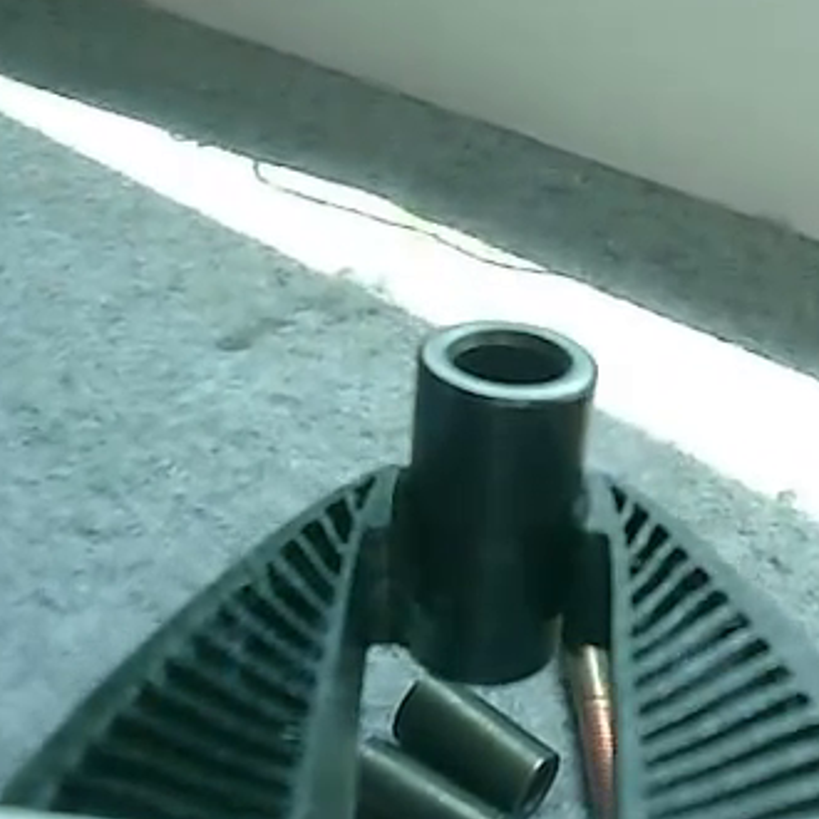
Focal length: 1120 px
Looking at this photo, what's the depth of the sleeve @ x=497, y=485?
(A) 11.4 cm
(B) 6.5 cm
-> A
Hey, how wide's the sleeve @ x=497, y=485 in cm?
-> 1.8 cm
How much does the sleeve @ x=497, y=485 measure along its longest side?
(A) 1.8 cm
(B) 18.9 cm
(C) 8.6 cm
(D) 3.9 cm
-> D
